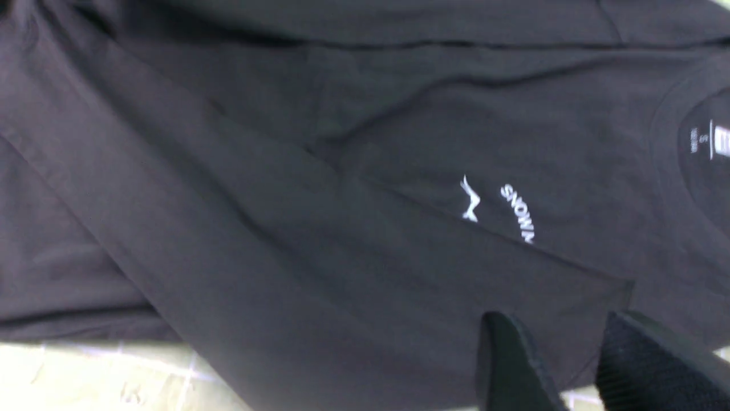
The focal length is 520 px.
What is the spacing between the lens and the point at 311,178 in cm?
37.5

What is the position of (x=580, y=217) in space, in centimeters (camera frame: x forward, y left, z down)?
(37.1, -14.7, 0.2)

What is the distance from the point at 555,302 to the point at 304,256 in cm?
17.3

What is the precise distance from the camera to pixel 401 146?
386 millimetres

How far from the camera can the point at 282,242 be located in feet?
1.18

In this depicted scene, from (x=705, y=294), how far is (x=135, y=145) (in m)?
0.41

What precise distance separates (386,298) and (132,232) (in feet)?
0.59

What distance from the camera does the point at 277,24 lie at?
0.42m

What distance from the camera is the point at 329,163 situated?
0.38 meters

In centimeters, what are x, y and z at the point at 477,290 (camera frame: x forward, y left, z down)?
(35.2, -7.0, 5.1)

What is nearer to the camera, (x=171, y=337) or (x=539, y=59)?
(x=171, y=337)

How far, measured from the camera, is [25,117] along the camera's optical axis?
38.1 cm

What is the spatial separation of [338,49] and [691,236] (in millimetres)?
296

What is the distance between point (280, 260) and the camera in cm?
35.4

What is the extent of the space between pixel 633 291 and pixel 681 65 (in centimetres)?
19.4

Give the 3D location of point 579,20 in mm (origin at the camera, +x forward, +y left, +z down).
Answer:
(427, -168, -160)

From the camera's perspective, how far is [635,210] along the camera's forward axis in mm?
373

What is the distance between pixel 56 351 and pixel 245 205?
5.98 inches

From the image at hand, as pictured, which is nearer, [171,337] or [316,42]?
[171,337]

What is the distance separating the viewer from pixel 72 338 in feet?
1.11

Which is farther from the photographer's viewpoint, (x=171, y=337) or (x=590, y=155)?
(x=590, y=155)
